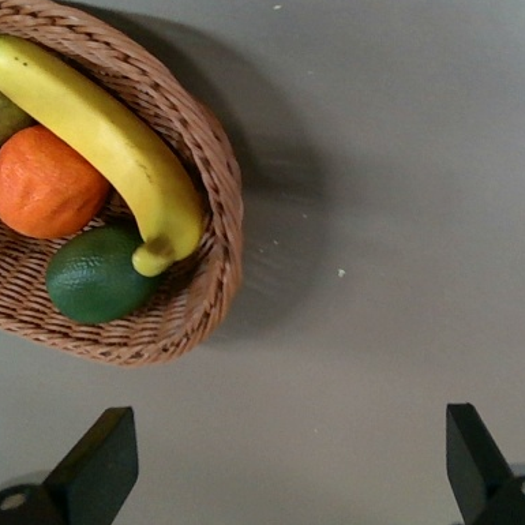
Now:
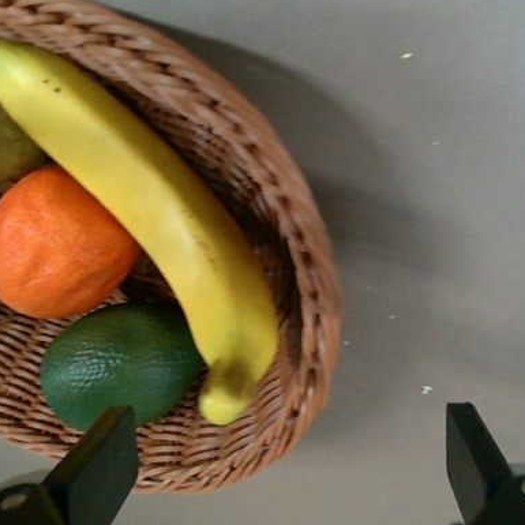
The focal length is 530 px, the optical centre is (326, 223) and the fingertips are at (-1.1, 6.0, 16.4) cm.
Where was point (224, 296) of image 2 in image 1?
[157, 199]
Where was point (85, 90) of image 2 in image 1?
[47, 63]
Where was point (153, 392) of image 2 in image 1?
[125, 284]
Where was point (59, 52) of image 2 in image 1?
[26, 37]
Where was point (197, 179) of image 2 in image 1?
[140, 122]
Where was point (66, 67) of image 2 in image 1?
[32, 48]
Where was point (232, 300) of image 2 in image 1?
[162, 201]
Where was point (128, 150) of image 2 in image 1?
[81, 103]
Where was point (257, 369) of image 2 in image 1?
[179, 244]
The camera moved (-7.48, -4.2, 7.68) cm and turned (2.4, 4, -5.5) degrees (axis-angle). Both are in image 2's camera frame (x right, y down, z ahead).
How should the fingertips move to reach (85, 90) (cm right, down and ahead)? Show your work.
In image 1: (47, 63)
Lens distortion: small
Without the rotation = (47, 63) rotated by (-2.4, -4, 5.5) degrees = (18, 53)
Parallax in x = 18 − 85 = -67 px
Pixels from centre = 18 − 326 = -308 px
Depth = (focal length × move right − pixels from centre × move ahead) / parallax = (530 × (-7.48) − (-308) × 7.68) / (-67) = (-3964.4 − (-2365.44)) / (-67) = -1598.96 / (-67) = 23.9 cm
Right of the camera = (x − centre x) × depth / focal length = (85 − 326) × 23.9 / 530 = -10.9 cm
Down from the camera = (y − centre y) × depth / focal length = (90 − 223) × 23.9 / 530 = -6.0 cm
From the fingertips = (right, down, depth) − fingertips = (-10.9, -6.0, 23.9) − (-1.1, 6.0, 16.4) = (-9.8, -12.0, 7.5) cm
Between the fingers? no
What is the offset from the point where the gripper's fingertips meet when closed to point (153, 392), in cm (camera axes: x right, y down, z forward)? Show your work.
In image 1: (125, 284)
Lens distortion: small
Without the rotation = (125, 284) rotated by (-2.4, -4, 5.5) degrees = (74, 287)
Parallax in y = 287 − 392 = -105 px
Pixels from centre = 287 − 223 = 64 px
Depth = (focal length × move down − pixels from centre × move ahead) / parallax = (530 × (-4.2) − 64 × 7.68) / (-105) = (-2226 − 491.52) / (-105) = -2717.52 / (-105) = 25.9 cm
Right of the camera = (x − centre x) × depth / focal length = (153 − 326) × 25.9 / 530 = -8.5 cm
Down from the camera = (y − centre y) × depth / focal length = (392 − 223) × 25.9 / 530 = 8.3 cm
From the fingertips = (right, down, depth) − fingertips = (-8.5, 8.3, 25.9) − (-1.1, 6.0, 16.4) = (-7.4, 2.3, 9.5) cm
Between the fingers? no
